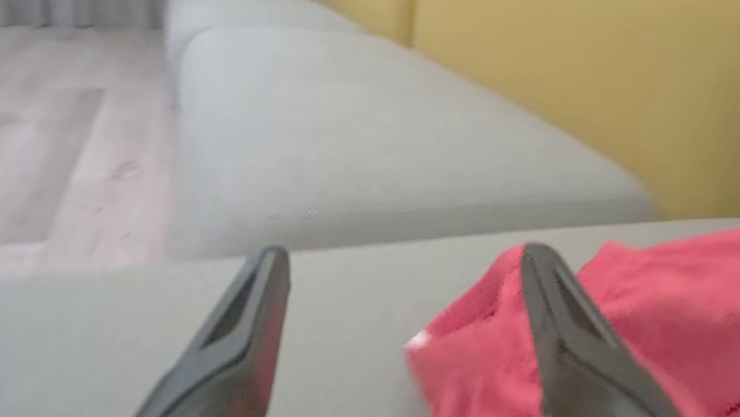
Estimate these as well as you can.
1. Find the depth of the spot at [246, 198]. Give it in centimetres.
Depth: 61.9 centimetres.
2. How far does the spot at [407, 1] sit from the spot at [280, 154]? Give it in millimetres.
1149 millimetres
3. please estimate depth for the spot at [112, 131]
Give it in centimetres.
Estimated at 178.1 centimetres.
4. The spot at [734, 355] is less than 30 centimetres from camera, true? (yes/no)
yes
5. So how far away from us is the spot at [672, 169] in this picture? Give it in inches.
30.2 inches.
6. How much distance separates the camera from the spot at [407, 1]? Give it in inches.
Looks like 66.2 inches.
